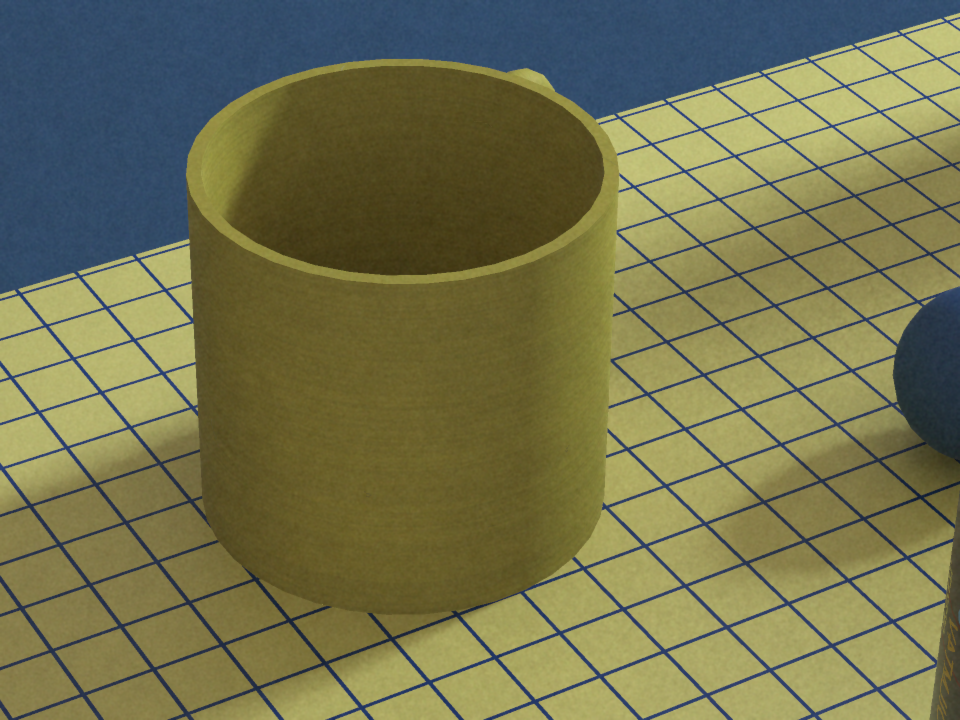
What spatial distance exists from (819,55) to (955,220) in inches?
3.45

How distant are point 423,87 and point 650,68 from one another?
62.2 cm

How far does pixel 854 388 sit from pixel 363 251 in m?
0.12

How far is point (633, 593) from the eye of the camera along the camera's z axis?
62.8 cm

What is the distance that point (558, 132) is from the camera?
0.63 meters

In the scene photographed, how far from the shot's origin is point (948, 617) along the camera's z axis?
52.5 cm

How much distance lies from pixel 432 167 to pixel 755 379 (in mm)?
94

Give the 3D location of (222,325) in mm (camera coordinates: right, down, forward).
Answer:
(-52, -7, 601)

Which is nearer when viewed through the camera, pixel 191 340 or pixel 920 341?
pixel 920 341

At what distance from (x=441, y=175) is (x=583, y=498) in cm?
8.0

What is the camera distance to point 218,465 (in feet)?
2.06

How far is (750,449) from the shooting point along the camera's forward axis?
670mm

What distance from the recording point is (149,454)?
665mm

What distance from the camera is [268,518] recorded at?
618 millimetres

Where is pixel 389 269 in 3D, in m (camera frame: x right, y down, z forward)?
(-0.020, -0.020, 0.673)

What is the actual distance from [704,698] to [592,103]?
0.68 metres

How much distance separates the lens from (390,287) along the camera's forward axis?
1.884ft

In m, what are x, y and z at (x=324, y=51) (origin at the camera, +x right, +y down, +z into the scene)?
(-0.061, -0.120, 1.166)

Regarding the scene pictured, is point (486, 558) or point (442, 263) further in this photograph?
point (442, 263)

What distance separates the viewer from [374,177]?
659 millimetres
